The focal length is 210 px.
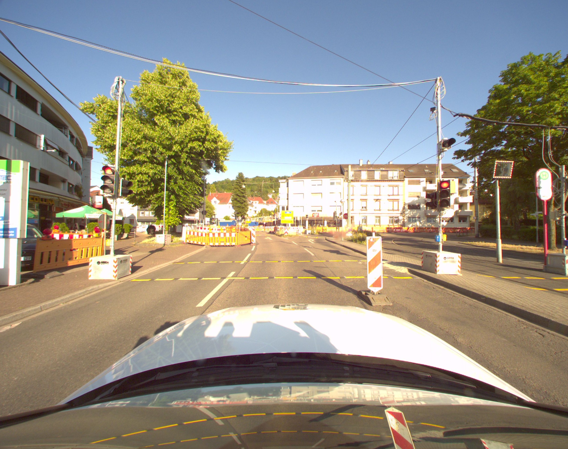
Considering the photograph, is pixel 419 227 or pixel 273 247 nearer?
pixel 273 247

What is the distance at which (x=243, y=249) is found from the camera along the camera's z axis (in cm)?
1334

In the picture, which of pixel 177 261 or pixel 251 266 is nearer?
pixel 251 266

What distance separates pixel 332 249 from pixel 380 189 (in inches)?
1563

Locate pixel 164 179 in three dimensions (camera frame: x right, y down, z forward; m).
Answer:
(-8.63, -3.03, 14.89)

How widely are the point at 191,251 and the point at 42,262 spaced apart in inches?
258

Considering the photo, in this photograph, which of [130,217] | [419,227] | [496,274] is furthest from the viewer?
[130,217]

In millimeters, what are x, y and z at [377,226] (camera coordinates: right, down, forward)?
(19868, 787, 46998)

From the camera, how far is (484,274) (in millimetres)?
7026

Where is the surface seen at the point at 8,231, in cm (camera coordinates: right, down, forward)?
(-686, 21, 521)

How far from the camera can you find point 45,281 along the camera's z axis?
226 inches

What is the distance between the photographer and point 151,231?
94.5 ft

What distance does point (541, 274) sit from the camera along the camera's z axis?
7012 mm

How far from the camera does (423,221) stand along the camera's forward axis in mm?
46486

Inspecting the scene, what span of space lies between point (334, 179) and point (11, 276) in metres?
47.6

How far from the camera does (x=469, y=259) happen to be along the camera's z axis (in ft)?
32.9

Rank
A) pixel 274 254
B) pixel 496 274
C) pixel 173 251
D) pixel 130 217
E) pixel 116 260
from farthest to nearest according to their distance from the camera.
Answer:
1. pixel 130 217
2. pixel 173 251
3. pixel 274 254
4. pixel 496 274
5. pixel 116 260

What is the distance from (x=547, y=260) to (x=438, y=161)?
566 cm

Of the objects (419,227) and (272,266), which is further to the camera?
(419,227)

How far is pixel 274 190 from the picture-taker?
144 ft

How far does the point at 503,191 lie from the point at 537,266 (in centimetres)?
2151

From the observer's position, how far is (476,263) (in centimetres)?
917

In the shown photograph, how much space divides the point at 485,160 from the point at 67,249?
80.6ft
